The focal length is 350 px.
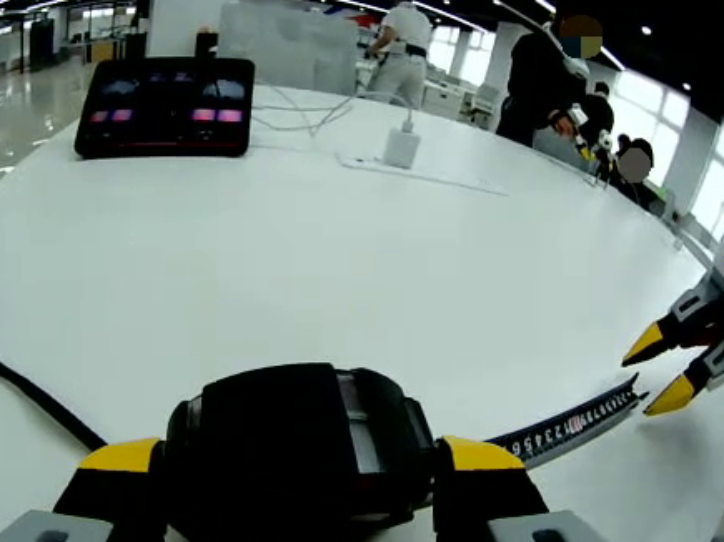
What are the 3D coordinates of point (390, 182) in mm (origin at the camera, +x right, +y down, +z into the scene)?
(39, -117, 452)

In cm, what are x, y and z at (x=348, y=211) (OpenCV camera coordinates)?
(-1.3, -6.0, 35.3)

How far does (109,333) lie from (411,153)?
438 millimetres

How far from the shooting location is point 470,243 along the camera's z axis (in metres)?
0.371

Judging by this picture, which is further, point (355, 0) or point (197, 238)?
point (355, 0)

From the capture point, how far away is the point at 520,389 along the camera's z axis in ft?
0.716

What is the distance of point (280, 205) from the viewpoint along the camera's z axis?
33.0 cm

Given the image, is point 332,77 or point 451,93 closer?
point 332,77

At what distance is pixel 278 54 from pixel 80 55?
5.218 metres

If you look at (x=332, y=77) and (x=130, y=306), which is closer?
(x=130, y=306)

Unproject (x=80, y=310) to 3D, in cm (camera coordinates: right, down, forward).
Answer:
(-17.4, 2.4, 16.7)

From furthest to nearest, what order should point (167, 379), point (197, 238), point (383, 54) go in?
point (383, 54) > point (197, 238) > point (167, 379)

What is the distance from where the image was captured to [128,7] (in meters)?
3.187

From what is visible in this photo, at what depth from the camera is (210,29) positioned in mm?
3235

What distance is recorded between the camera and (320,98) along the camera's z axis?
84.6 centimetres

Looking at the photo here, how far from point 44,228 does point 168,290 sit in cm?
15.5

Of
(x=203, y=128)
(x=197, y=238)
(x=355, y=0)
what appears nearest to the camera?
(x=197, y=238)

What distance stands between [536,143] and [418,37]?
1543 millimetres

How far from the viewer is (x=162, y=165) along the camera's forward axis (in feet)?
1.134

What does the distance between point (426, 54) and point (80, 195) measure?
2750 millimetres

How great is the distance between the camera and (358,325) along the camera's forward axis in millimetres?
229

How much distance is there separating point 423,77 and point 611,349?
270.9 centimetres

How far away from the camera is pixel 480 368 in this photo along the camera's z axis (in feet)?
0.742
